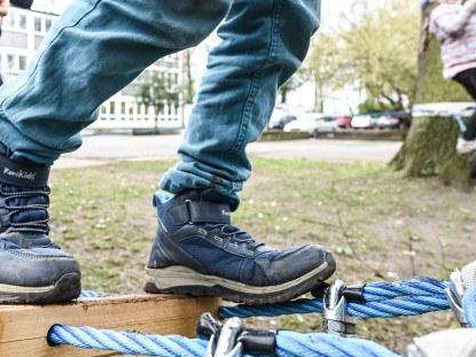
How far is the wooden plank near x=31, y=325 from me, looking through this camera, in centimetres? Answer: 56.0 centimetres.
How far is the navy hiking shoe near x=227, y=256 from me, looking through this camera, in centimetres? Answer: 71.2 centimetres.
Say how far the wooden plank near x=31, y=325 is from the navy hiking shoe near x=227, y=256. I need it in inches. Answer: 9.9 inches.
